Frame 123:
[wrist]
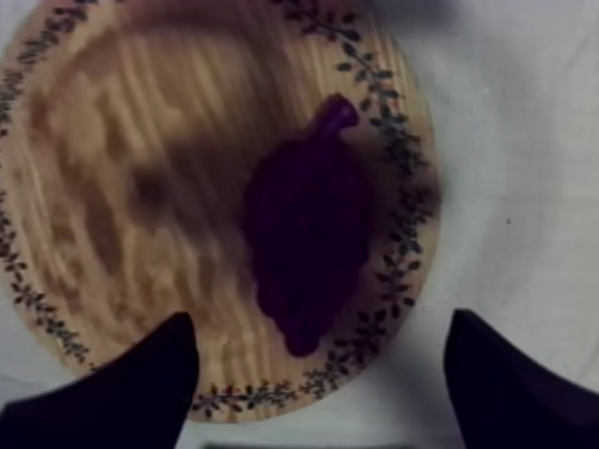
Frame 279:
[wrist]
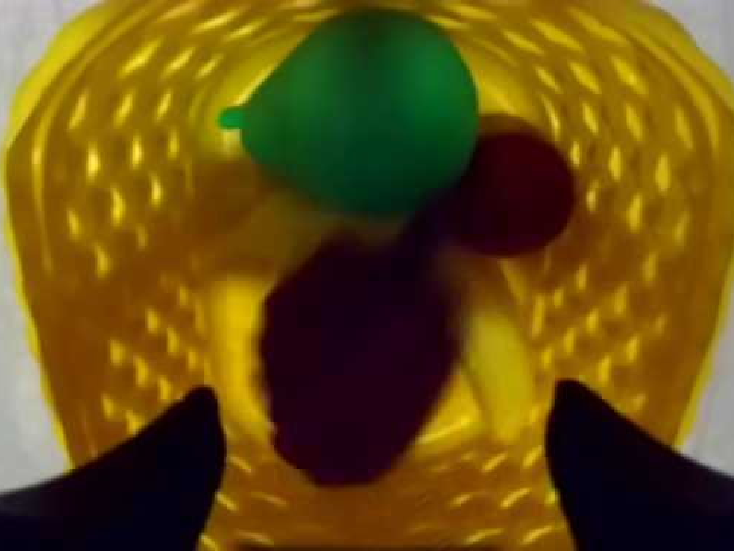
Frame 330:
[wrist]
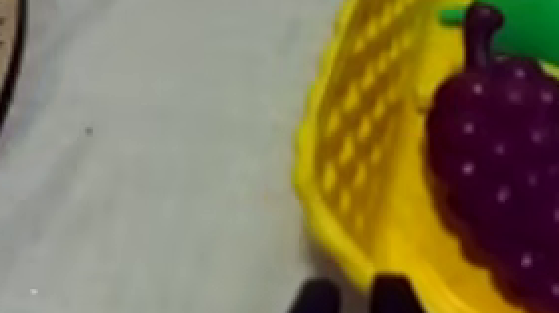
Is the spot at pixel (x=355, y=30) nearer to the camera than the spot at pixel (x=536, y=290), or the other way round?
spot at pixel (x=355, y=30)

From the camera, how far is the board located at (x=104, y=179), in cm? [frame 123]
26.6

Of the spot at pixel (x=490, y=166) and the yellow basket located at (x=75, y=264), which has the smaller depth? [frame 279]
yellow basket located at (x=75, y=264)

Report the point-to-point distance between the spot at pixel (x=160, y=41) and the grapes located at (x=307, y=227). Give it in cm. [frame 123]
13.5

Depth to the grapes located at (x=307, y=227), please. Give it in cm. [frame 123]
21.4

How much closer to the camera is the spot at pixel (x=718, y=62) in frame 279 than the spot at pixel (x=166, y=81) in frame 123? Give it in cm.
5.0

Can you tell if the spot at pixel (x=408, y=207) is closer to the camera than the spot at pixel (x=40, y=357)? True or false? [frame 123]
true

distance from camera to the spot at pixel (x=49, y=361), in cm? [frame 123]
31.3

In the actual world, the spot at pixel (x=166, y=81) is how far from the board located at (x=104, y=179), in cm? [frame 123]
7.2

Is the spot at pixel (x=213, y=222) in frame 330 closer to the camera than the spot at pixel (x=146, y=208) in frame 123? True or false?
false

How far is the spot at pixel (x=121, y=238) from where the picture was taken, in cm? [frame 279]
15.7

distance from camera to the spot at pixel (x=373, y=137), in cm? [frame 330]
28.0

